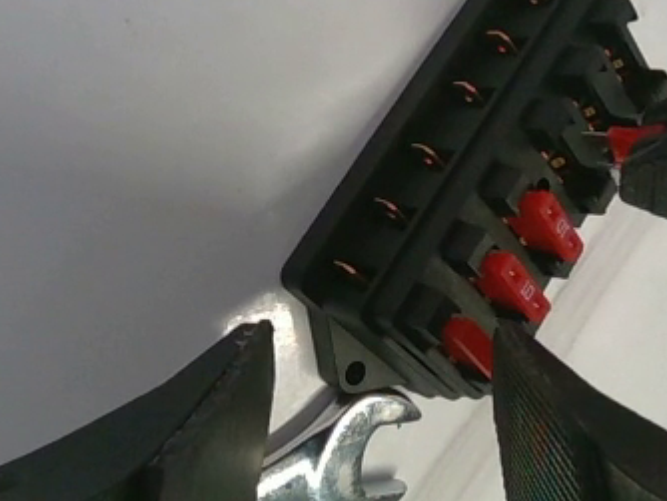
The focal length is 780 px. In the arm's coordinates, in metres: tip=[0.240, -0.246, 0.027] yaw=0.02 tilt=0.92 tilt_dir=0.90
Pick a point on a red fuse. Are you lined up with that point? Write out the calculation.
Red fuse: at (544, 224)
Where the gripper would land if it went straight down: (331, 323)
Offset right in the image ~ 0.039 m
Offset up in the image ~ 0.018 m
Image right, in the arm's axes = (cos(yaw), sin(yaw)) = (cos(0.02), sin(0.02)) = (1.000, 0.020)
Image up, in the arm's axes = (-sin(yaw), cos(yaw)) = (-0.020, 1.000)
Move = offset right * image right + offset up * image up = 0.039 * (1.000, 0.020) + 0.018 * (-0.020, 1.000) = (0.039, 0.019) m
New position = tip + move = (0.240, -0.246) + (0.039, 0.019) = (0.279, -0.227) m
Distance to move = sqrt(0.039**2 + 0.019**2) = 0.043 m
Lined up (within 0.02 m)? 0.043 >= 0.02, so no
